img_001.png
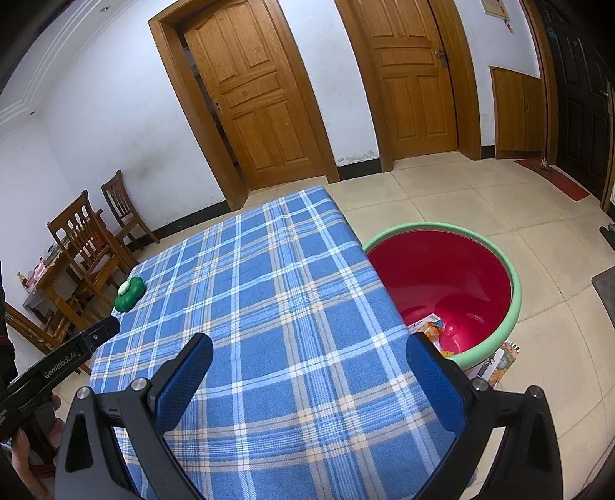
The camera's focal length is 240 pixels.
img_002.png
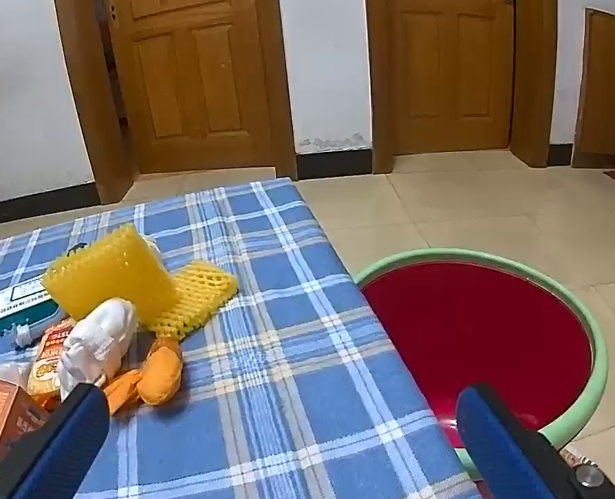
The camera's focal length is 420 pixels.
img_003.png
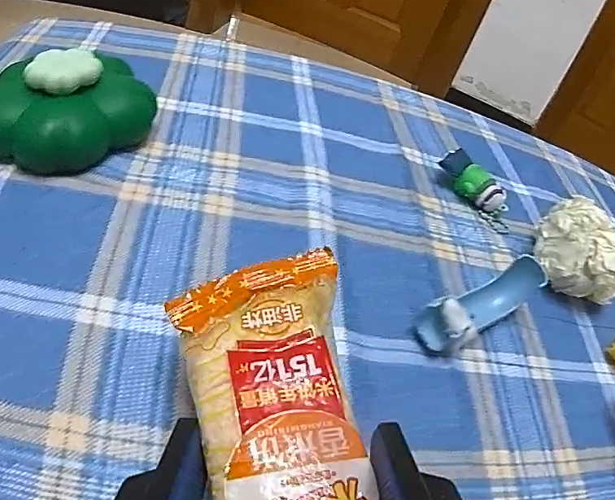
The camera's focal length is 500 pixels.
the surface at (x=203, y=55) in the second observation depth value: 183.8 cm
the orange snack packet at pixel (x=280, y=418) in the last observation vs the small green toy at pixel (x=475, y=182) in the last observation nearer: the orange snack packet
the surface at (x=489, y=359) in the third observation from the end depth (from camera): 35.2 cm
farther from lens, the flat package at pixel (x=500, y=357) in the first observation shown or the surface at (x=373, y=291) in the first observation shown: the flat package at pixel (x=500, y=357) in the first observation shown
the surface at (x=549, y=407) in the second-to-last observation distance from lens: 35.0 cm
